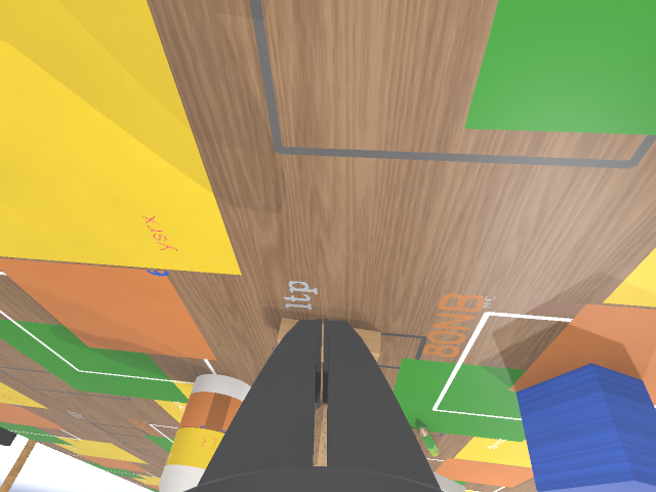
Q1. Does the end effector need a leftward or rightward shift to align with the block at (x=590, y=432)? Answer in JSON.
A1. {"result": "right"}

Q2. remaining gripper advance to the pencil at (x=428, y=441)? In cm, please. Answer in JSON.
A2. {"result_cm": 10.3}

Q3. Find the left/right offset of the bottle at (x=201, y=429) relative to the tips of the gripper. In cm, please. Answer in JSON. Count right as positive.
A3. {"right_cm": -9.6}

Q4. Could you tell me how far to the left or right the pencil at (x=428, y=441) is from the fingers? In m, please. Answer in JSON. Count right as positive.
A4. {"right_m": 0.098}

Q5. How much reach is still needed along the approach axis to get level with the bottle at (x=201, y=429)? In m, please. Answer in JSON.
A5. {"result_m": 0.065}

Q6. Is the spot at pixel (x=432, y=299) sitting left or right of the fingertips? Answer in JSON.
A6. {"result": "right"}

